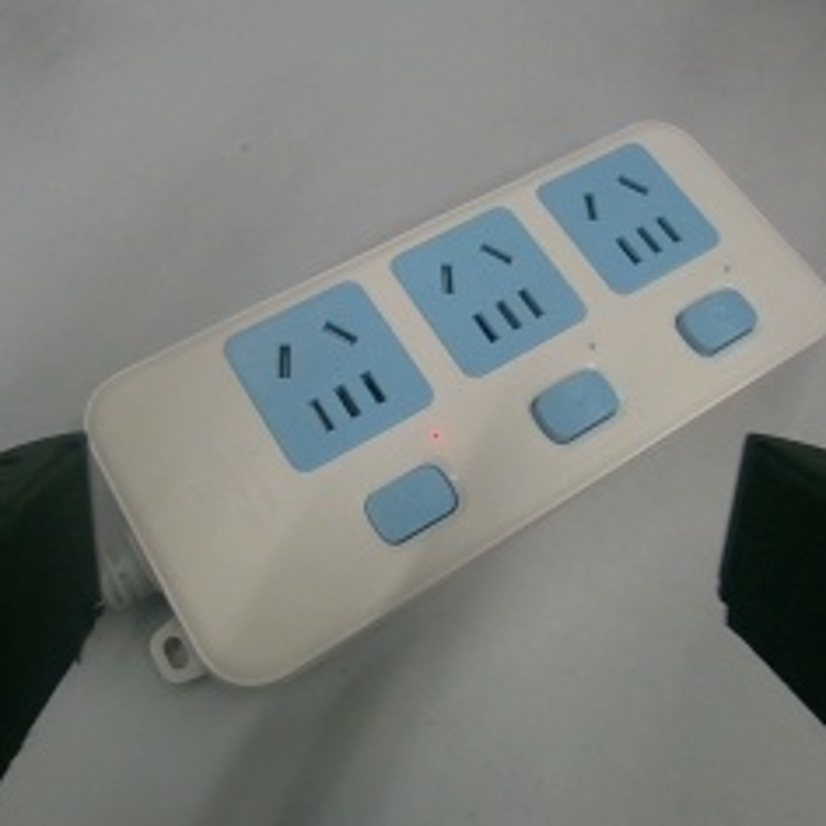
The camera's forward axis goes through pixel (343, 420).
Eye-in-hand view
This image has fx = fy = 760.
**If the camera's axes are x right, y down, z forward, what are the coordinates of the blue switch relative to the camera, in cm?**
(1.3, 1.7, 15.4)

**where is the small red light relative to the camera? answer as x, y, z in cm, using x right, y down, z forward.**
(1.9, 0.3, 15.9)

**Relative to the camera, where is the strip? Axes are x right, y down, z forward; units are cm.**
(2.5, -0.8, 16.4)

